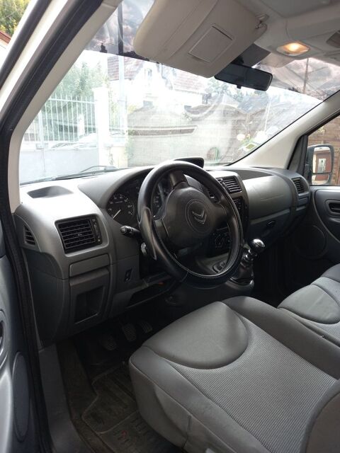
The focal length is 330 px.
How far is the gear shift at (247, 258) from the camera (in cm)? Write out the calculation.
Edge pixels: (259, 238), (238, 284)
Real size ≈ 18.9 cm
Size in pixels = √((259 − 238)² + (284 − 238)²) = 51 px
Distance = focal length × real size ÷ size in pixels = 330 × 18.9 ÷ 51 = 122.3 cm
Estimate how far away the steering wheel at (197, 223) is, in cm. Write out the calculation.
Edge pixels: (189, 162), (189, 284)
Real size ≈ 36.3 cm
Size in pixels = 284 − 162 = 122 px
Distance = focal length × real size ÷ size in pixels = 330 × 36.3 ÷ 122 = 98.2 cm
